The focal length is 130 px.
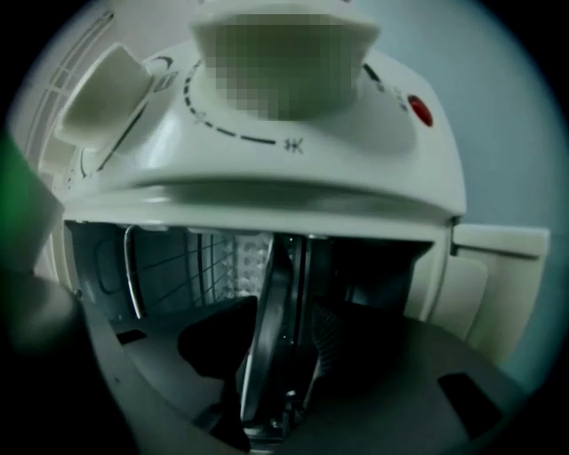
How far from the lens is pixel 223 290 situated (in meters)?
0.29

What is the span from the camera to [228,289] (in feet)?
0.95

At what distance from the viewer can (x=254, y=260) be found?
0.28 meters

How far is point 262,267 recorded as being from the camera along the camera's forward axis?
0.927 ft

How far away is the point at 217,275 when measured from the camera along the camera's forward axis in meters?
0.28

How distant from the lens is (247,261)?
0.931ft

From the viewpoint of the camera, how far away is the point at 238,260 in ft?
0.93

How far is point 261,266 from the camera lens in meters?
0.28
